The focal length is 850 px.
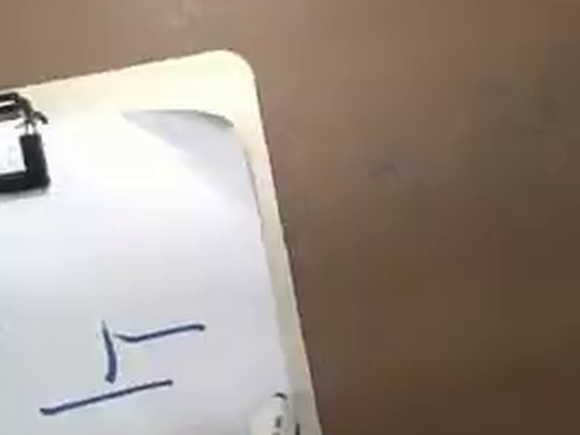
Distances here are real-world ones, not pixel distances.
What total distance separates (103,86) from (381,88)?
0.269 ft

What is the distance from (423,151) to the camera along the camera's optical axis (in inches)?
10.14

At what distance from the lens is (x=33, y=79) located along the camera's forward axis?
254 millimetres

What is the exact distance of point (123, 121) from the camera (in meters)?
0.25

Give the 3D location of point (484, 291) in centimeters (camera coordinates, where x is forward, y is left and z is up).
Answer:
(26.0, -6.0, -2.3)

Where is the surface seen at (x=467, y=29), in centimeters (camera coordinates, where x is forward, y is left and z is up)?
(25.7, -5.3, 5.6)

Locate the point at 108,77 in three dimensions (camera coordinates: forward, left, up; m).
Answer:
(0.254, 0.053, 0.040)

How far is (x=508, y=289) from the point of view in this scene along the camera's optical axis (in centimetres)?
26.0

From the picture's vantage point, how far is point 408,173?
0.26 meters

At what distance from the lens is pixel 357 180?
257 mm

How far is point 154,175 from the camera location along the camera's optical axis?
0.829ft

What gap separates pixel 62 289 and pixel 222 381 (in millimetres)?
55

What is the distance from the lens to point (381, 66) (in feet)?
0.84

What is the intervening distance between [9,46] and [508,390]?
0.600 ft

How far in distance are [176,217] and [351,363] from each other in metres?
0.07

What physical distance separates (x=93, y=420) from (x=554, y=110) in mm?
169

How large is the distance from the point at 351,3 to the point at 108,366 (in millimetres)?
131

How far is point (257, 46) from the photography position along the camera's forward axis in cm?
25.5
